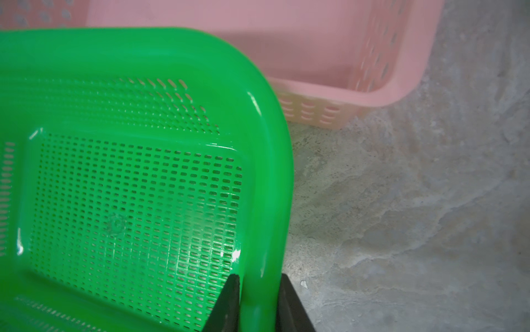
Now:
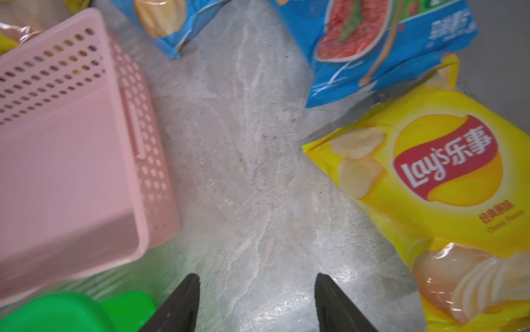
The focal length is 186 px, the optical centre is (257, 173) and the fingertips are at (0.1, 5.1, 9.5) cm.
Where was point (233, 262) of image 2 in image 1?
[390, 212]
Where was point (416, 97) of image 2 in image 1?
out of view
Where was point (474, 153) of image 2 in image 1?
out of view
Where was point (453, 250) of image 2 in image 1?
out of view
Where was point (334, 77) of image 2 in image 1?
out of view
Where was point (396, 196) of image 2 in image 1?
out of view
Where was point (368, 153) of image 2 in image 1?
out of view
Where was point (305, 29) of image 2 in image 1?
out of view
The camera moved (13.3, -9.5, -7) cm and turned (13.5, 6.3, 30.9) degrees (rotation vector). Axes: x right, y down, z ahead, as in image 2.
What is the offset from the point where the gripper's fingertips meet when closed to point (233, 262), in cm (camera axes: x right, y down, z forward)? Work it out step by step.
Same point in image 1: (390, 212)
Lens distortion: small
With the camera's turn undone = (390, 212) rotated by (-13.5, -6.3, -30.9) degrees = (378, 186)
Shift in x = 378 - 233 = 145 px
Pixels from centre = 378 - 257 = 121 px
Depth = (focal length · move right - pixels from centre · move ahead) / shift = (186 · 13.3 - 121 · (-7)) / 145 = (2473.8 - (-847)) / 145 = 3320.8 / 145 = 22.9 cm
Right of the camera ≈ -3.0 cm
Down from the camera ≈ 10.2 cm
Offset = (right, down, depth) - fingertips = (-3.0, 10.2, 22.9) - (0.1, 5.1, 9.5) = (-3.1, 5.1, 13.4) cm
Would closing now pinch that exact spot? no
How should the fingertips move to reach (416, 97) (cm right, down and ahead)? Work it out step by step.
Same point in image 1: out of view, so can't triangulate
Depth ≈ 17.1 cm
Right of the camera ≈ 14.7 cm
Down from the camera ≈ -6.6 cm
Offset = (right, down, depth) - fingertips = (14.7, -6.6, 17.1) - (0.1, 5.1, 9.5) = (14.6, -11.7, 7.6) cm
Would closing now pinch that exact spot? no
